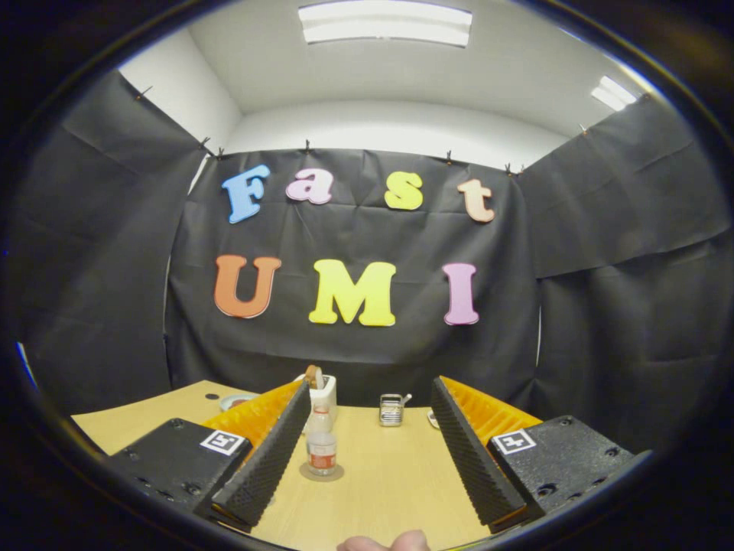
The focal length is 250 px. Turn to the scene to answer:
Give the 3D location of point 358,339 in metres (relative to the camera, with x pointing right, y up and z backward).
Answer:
(-0.035, -0.283, -0.943)

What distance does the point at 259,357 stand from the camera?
3.019 ft

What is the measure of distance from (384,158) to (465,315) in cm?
101.7

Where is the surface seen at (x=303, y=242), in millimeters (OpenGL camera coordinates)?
(-285, 172, -1086)

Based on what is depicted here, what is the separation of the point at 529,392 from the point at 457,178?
1305 millimetres

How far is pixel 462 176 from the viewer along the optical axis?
1215 millimetres

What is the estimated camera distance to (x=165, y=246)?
0.999 m

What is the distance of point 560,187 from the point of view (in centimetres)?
88.3

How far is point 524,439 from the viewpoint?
0.056 meters

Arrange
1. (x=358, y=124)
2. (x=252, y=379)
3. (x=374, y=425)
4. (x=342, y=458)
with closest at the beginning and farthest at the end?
(x=342, y=458) → (x=374, y=425) → (x=252, y=379) → (x=358, y=124)

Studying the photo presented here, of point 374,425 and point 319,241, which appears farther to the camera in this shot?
point 319,241

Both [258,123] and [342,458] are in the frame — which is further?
[258,123]

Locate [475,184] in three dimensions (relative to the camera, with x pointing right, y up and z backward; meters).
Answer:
(0.589, 0.578, -1.194)

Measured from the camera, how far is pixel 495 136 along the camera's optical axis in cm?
142.1

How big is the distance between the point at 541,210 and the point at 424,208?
62.9 cm

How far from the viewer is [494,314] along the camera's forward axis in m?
0.977

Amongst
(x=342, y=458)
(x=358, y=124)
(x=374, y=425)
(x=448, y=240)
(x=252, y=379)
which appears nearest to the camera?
(x=342, y=458)

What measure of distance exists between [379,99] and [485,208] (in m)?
1.456

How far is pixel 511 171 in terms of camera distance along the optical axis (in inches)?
50.05

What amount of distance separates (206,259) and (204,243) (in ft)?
0.352

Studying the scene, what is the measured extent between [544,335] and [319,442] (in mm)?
1046

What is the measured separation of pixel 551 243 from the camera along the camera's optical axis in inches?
37.08

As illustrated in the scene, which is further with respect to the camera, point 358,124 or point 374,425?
point 358,124
